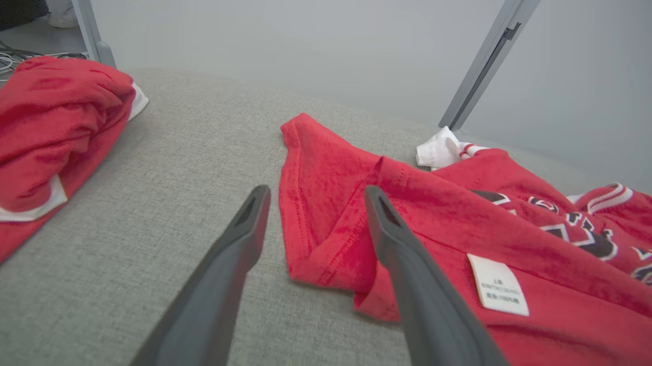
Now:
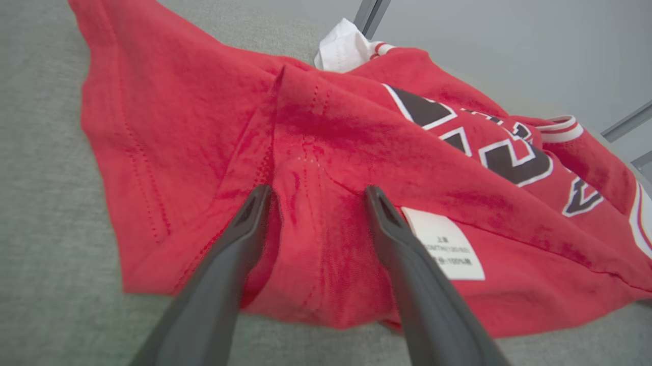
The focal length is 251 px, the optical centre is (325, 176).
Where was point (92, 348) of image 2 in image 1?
[324, 327]
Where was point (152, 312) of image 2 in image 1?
[352, 314]
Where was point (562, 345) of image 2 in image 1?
out of view
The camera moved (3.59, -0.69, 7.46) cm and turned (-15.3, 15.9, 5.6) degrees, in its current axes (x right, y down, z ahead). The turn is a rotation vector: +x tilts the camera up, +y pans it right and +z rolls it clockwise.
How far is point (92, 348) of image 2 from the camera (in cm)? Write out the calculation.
In image 1: (324, 327)
Lens distortion: too large to triangulate
Depth ≈ 7.0 cm
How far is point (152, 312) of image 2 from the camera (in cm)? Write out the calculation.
In image 1: (352, 314)
Lens distortion: small
Without the rotation = (352, 314) rotated by (15.3, -15.9, -5.6) degrees = (291, 237)
Parallax in x = 291 − 152 = 139 px
Pixels from centre = 291 − 325 = -34 px
Depth = (focal length × move right − pixels from centre × move ahead) ÷ parallax = (251 × 3.59 − (-34) × 7.46) ÷ 139 = (901.09 − (-253.64)) ÷ 139 = 1154.73 ÷ 139 = 8.3 cm
